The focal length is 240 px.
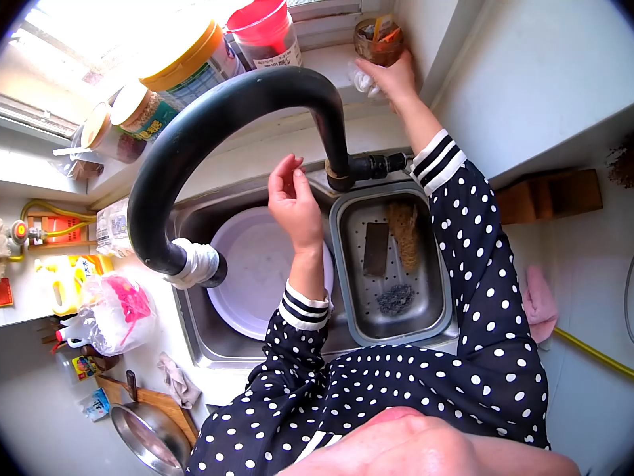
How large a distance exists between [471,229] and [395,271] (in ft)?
1.10

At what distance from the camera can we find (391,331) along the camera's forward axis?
1.729ft

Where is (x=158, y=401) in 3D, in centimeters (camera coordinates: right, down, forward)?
(-44.8, 45.2, 45.3)

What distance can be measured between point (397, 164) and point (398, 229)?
185mm

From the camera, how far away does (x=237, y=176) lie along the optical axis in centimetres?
48.6

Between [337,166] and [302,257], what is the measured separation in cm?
13.9

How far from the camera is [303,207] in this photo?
0.989ft

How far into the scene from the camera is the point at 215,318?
590 mm

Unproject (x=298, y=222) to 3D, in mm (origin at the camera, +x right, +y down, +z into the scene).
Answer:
(-23, -19, 305)

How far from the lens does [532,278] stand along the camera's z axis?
0.35 meters

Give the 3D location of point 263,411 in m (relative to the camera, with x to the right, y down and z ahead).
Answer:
(-0.059, 0.185, 0.208)

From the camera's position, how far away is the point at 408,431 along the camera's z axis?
2.50 inches

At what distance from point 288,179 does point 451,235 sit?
0.713 ft

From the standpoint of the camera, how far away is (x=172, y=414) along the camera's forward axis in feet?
1.46

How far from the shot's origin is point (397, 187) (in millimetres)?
466

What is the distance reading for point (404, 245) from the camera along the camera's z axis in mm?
498

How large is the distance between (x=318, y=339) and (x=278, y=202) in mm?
206

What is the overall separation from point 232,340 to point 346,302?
328mm
